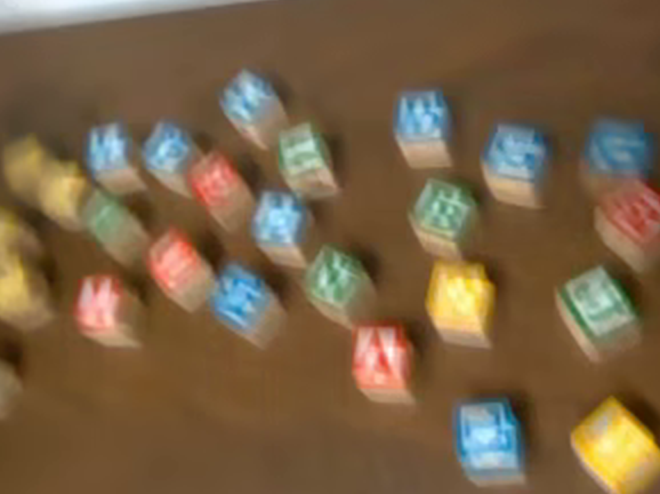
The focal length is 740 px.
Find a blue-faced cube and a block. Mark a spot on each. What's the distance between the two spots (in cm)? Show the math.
Blue-faced cube: pixel (485, 424), depth ≈ 39.3 cm
Block: pixel (613, 442), depth ≈ 37.2 cm
Difference across the image ≈ 6.1 cm
Depth difference = 39.3 − 37.2 = 2.1 cm
Distance = √(difference across the image² + depth difference²) = √(6.1² + 2.1²) = 6.5 cm
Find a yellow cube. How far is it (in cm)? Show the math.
Pixel: (460, 289)
Edges: (454, 342), (466, 263)
Span in the image = √((466 − 454)² + (342 − 263)²) = 80 px
Actual span ≈ 4.7 cm
Depth = focal length × actual span / span in the image = 740 × 4.7 / 80 = 43.5 cm
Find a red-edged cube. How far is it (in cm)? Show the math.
Pixel: (384, 348)
Edges: (383, 325), (383, 401)
Span in the image = 401 − 325 = 76 px
Actual span ≈ 4.6 cm
Depth = focal length × actual span / span in the image = 740 × 4.6 / 76 = 44.8 cm
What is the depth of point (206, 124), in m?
0.57
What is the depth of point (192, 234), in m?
0.54
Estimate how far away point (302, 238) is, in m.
0.49
